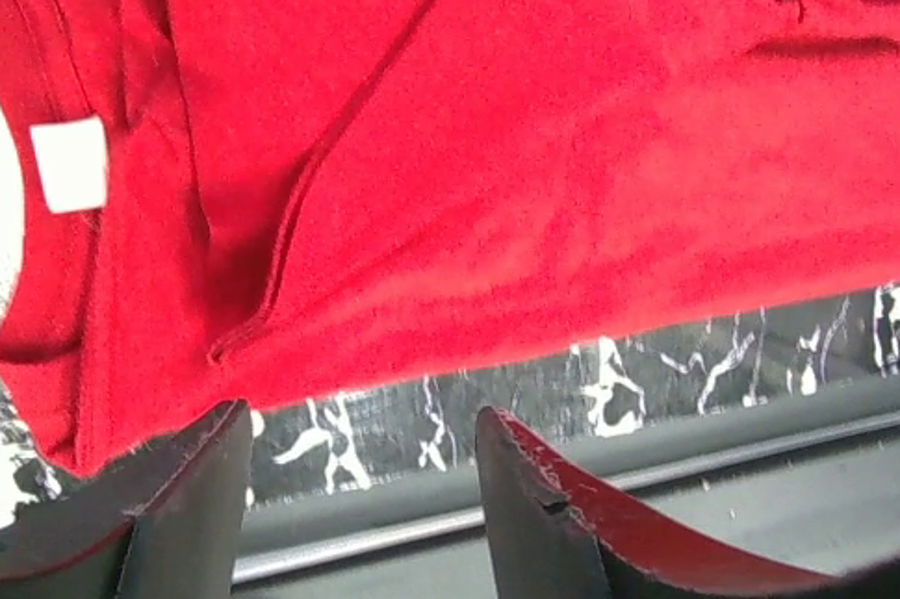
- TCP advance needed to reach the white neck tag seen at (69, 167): 0.095 m
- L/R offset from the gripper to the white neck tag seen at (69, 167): left: 0.090 m
